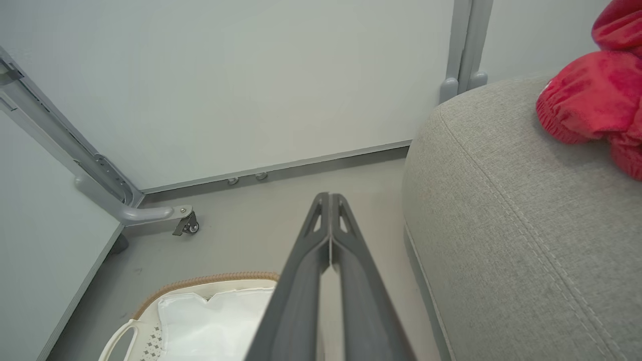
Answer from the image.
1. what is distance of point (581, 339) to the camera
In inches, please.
5.6 in.
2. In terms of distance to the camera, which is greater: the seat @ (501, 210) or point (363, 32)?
Point (363, 32).
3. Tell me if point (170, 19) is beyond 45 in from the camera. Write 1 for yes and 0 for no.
0
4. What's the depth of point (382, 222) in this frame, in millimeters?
602 mm.
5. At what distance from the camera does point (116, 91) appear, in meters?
0.562 m.
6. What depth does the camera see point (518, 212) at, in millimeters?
203 mm.
